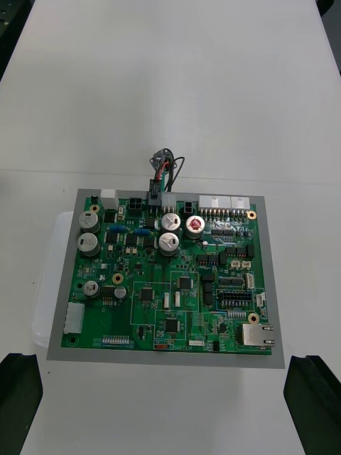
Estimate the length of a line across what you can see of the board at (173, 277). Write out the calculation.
Physical size ≈ 17.2 cm
Edge pixels: (73, 273), (264, 282)
Size in pixels = √((264 - 73)² + (282 - 273)²) = 191 px
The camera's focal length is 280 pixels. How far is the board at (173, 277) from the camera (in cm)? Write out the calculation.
Distance from the camera = focal length · physical size / size in pixels = 280 · 17.2 / 191 = 25.2 cm
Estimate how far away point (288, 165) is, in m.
0.48
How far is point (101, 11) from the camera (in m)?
0.68
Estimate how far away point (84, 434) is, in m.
0.31
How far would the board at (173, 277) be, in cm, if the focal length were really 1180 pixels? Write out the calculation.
Distance from the camera = focal length · physical size / size in pixels = 1180 · 17.2 / 191 = 106.3 cm
